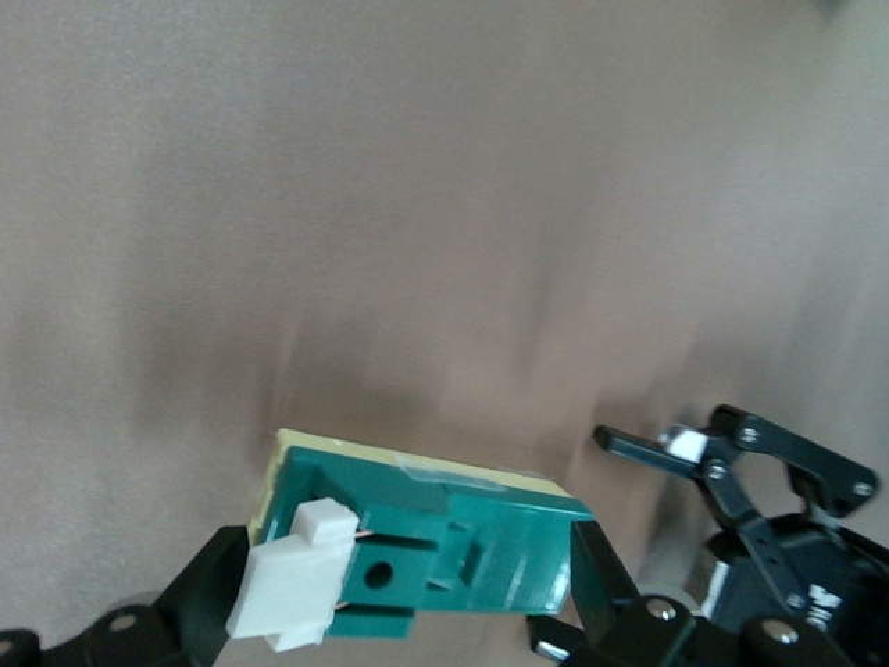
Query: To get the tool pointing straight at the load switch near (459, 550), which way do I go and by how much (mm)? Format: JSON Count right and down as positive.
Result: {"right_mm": 15, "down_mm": 14}
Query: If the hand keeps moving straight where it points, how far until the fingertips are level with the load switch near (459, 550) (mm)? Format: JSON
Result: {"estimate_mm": 14}
